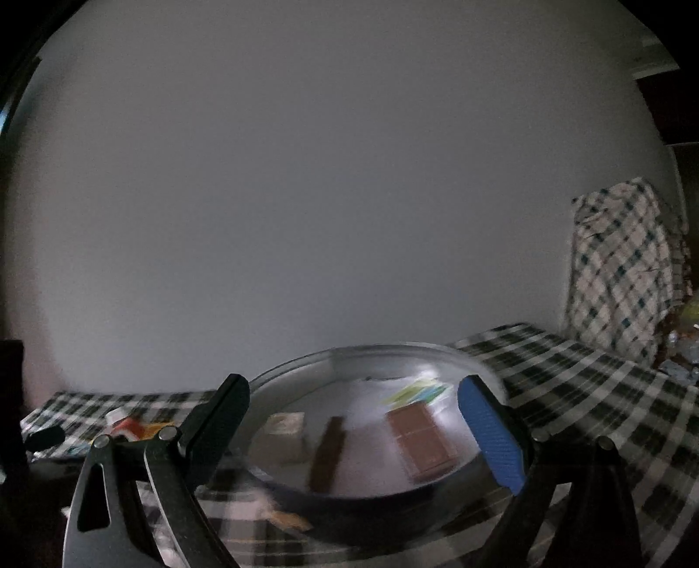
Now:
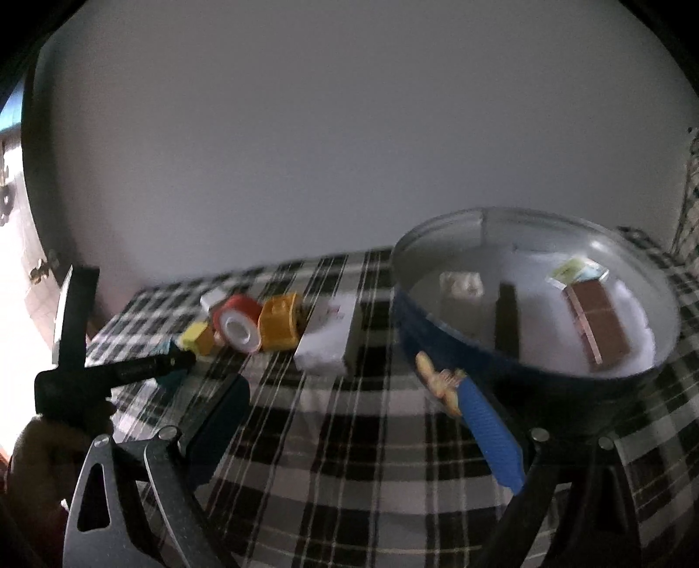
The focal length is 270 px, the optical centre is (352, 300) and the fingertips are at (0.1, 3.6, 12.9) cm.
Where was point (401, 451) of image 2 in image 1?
[239, 544]
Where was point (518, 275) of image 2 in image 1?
[362, 404]
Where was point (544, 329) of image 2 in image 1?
[370, 451]
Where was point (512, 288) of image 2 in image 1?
[341, 420]
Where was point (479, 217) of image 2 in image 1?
[328, 358]
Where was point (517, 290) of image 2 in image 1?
[348, 420]
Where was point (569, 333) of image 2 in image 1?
[393, 451]
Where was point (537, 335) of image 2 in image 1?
[361, 457]
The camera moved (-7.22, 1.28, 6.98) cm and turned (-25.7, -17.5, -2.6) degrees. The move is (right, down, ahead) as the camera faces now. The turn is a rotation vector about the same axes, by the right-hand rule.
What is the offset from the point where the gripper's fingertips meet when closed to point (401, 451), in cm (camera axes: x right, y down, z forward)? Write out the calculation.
In image 1: (239, 544)
Lens distortion: too large to triangulate
Estimated depth ≈ 14.6 cm
Right of the camera ≈ 3.1 cm
Down from the camera ≈ 9.4 cm
Offset = (right, down, depth) − fingertips = (3.1, 9.4, 14.6) − (0.1, 3.6, 12.9) = (3.0, 5.8, 1.7) cm
Between the fingers? no
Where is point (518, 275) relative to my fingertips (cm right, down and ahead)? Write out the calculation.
In image 1: (362, 404)
Lens distortion: too large to triangulate
Estimated depth ≈ 25.5 cm
Right of the camera ≈ 18.3 cm
Down from the camera ≈ -2.7 cm
Offset = (right, down, depth) − fingertips = (18.3, -2.7, 25.5) − (0.1, 3.6, 12.9) = (18.2, -6.3, 12.6) cm
Between the fingers? no
